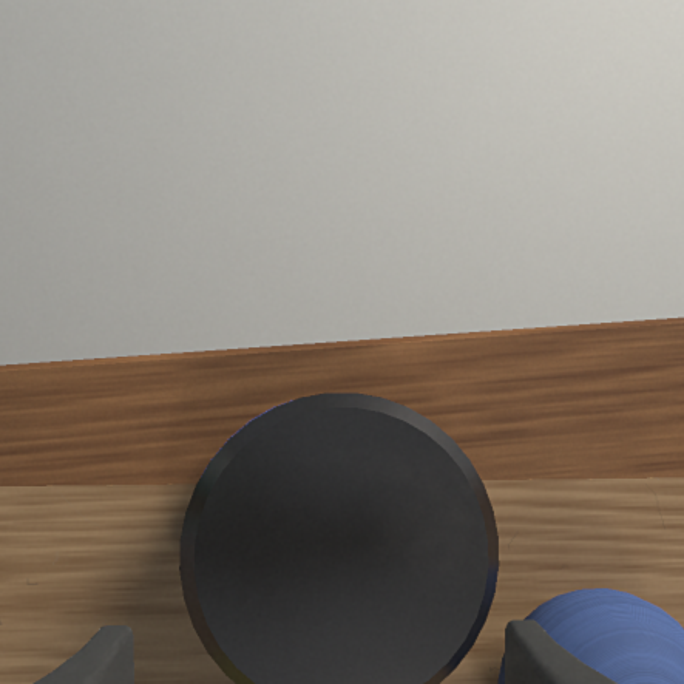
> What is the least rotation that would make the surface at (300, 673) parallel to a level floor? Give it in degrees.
0°
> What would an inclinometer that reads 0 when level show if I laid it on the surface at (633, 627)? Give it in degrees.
52°
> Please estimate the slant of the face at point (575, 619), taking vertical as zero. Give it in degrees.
23°
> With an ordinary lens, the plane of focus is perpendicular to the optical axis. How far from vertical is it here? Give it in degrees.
83°
